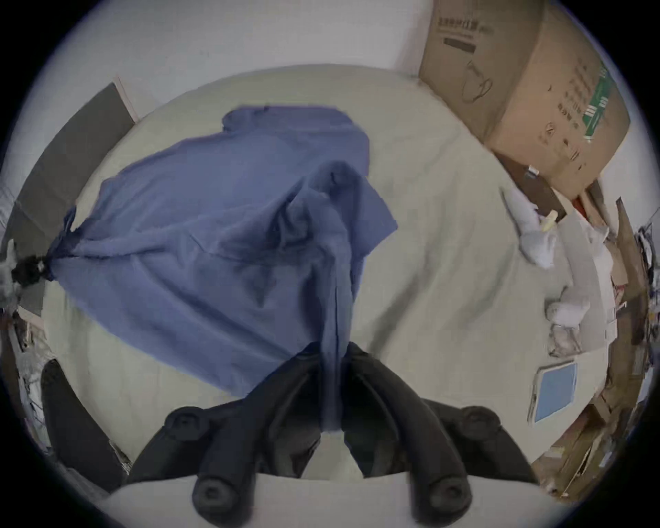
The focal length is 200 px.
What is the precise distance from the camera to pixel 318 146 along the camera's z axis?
0.757 feet

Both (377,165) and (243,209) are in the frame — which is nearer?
(243,209)

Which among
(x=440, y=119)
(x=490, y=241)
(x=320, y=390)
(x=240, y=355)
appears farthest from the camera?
(x=440, y=119)

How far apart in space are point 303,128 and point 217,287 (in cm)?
25.4

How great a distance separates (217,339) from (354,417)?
0.118 meters

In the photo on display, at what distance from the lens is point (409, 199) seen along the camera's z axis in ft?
0.661

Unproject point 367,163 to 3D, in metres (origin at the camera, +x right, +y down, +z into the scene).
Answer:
(0.047, -0.126, 0.222)

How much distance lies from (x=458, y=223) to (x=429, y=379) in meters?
0.170

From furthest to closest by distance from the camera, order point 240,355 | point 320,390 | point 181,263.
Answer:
1. point 181,263
2. point 240,355
3. point 320,390

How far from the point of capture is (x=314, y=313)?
0.464ft

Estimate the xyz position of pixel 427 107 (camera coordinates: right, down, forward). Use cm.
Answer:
(23.8, -38.2, 33.3)

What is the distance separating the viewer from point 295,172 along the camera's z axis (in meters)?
0.207

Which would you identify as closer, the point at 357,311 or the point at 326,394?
the point at 326,394

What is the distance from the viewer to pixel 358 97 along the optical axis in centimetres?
32.0

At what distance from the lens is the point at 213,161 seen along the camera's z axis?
217 mm

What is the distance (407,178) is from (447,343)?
19.1cm

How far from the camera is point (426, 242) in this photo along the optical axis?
181mm

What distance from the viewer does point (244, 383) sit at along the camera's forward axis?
0.396ft

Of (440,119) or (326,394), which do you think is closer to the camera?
(326,394)

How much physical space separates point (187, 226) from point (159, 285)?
6.8 cm

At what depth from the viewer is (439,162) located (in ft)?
0.772

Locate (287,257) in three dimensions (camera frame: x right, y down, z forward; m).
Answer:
(-0.035, -0.006, 0.160)

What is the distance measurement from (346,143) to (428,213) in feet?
0.479
